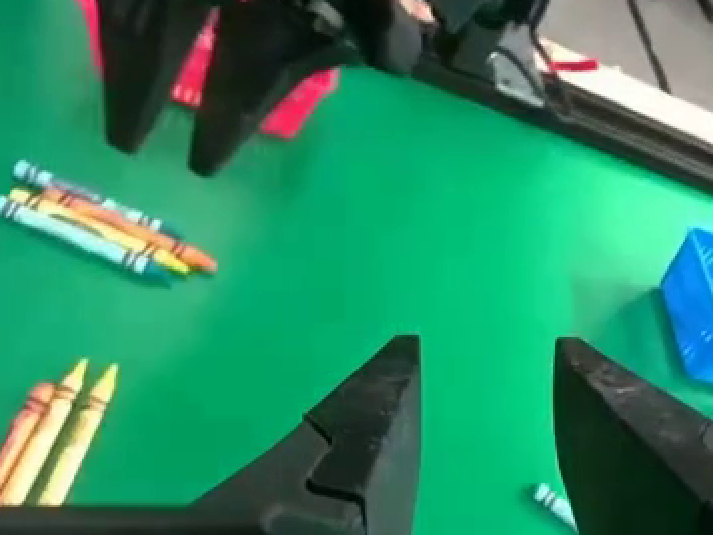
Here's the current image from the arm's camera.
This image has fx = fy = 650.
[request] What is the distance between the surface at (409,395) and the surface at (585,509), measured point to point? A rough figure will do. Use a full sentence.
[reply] The distance separating the surface at (409,395) and the surface at (585,509) is roughly 3cm.
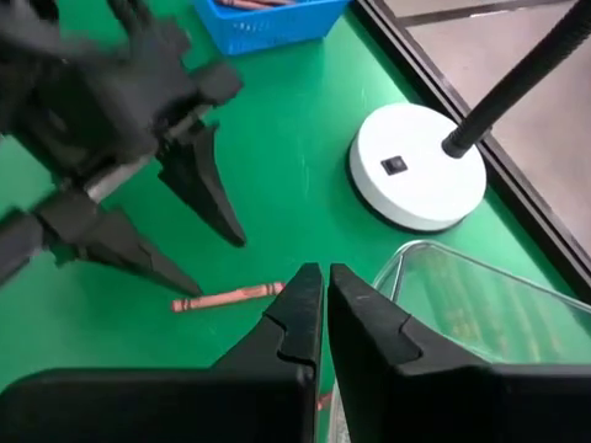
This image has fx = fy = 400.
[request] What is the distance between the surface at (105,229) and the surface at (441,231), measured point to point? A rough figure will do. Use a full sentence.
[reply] The distance separating the surface at (105,229) and the surface at (441,231) is roughly 28cm.
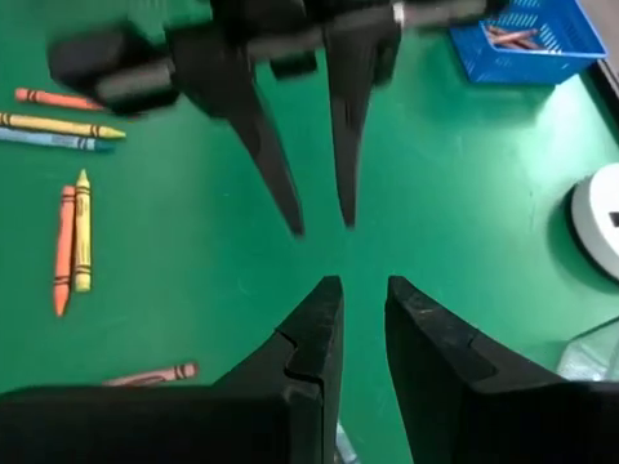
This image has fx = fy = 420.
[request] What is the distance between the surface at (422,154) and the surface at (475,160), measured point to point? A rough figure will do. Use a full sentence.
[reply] The distance separating the surface at (422,154) and the surface at (475,160) is roughly 6cm.
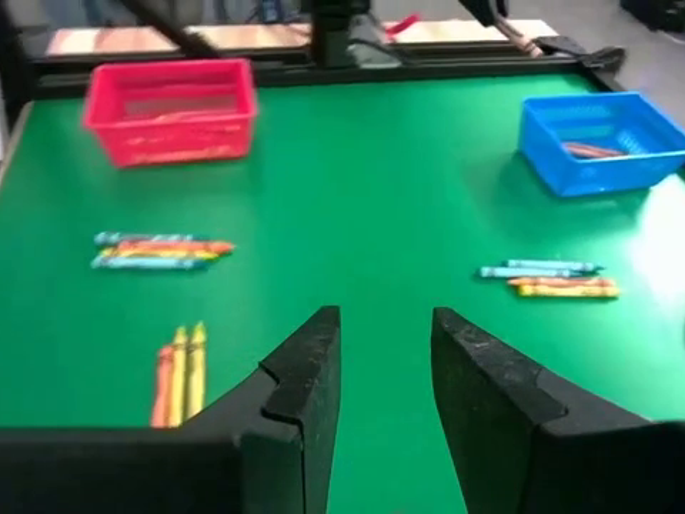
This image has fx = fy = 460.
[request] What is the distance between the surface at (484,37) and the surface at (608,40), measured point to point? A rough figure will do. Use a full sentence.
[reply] The distance separating the surface at (484,37) and the surface at (608,40) is roughly 273cm.
